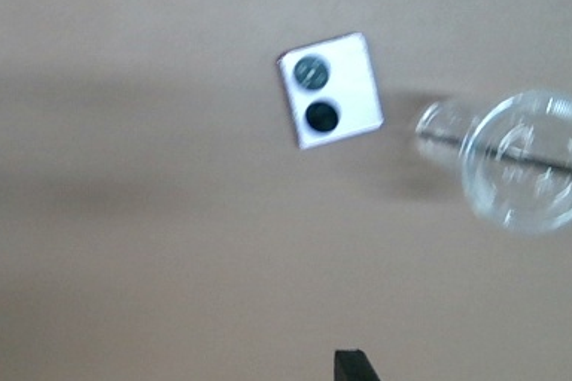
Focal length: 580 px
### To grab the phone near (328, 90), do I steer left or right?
It's right for the phone near (328, 90).

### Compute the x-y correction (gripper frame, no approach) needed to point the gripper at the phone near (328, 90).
Move the gripper 12.5 cm right and 7.3 cm up.

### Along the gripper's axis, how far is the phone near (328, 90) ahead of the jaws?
35.9 cm ahead.

